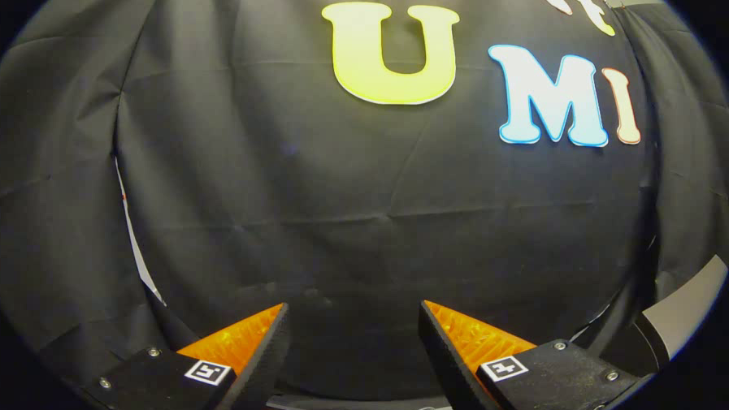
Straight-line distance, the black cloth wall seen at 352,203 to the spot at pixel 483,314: 0.53 metres.
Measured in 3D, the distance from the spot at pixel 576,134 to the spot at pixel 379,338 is 0.83 metres.
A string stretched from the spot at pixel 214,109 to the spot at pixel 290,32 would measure 0.26 metres.
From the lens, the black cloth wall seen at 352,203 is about 0.55 metres away.
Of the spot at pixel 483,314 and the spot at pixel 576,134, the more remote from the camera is the spot at pixel 483,314.
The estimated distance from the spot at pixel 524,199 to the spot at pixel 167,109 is 0.85 metres.
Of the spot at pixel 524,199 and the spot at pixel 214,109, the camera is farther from the spot at pixel 524,199.
